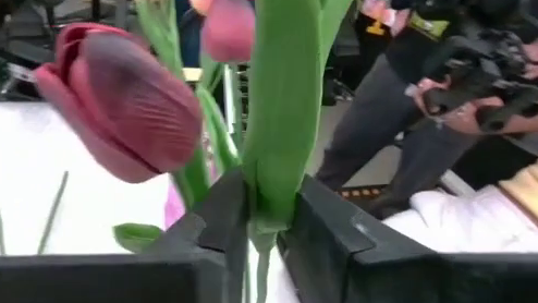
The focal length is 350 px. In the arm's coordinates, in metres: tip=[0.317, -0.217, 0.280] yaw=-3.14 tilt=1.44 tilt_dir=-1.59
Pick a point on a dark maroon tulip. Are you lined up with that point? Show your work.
Dark maroon tulip: at (230, 21)
Going straight down, the gripper lands: below the image
Error right in the image ≈ -0.016 m
Error up in the image ≈ 0.100 m
Image right, in the arm's axes = (cos(yaw), sin(yaw)) = (cos(-3.14), sin(-3.14)) = (-1.000, -0.002)
Image up, in the arm's axes = (-sin(yaw), cos(yaw)) = (0.002, -1.000)
Move = error right × image right + error up × image up = -0.016 × (-1.000, -0.002) + 0.100 × (0.002, -1.000) = (0.016, -0.100) m
Goal = tip + move = (0.317, -0.217) + (0.016, -0.100) = (0.333, -0.317) m
Distance to move = √(0.016² + (-0.100)²) = 0.101 m
Lined up (within 0.02 m)? 0.101 ≥ 0.02, so no
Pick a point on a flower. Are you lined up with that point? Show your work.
Flower: at (127, 107)
Going straight down, the gripper lands: below the image
Error right in the image ≈ -0.039 m
Error up in the image ≈ -0.017 m (as if seen from straight overhead; perspective puts the point's pixel above the landing spot)
Image right, in the arm's axes = (cos(yaw), sin(yaw)) = (cos(-3.14), sin(-3.14)) = (-1.000, -0.002)
Image up, in the arm's axes = (-sin(yaw), cos(yaw)) = (0.002, -1.000)
Move = error right × image right + error up × image up = -0.039 × (-1.000, -0.002) + (-0.017) × (0.002, -1.000) = (0.039, 0.017) m
Goal = tip + move = (0.317, -0.217) + (0.039, 0.017) = (0.356, -0.200) m
Distance to move = √(0.039² + 0.017²) = 0.043 m
Lined up (within 0.02 m)? 0.043 ≥ 0.02, so no
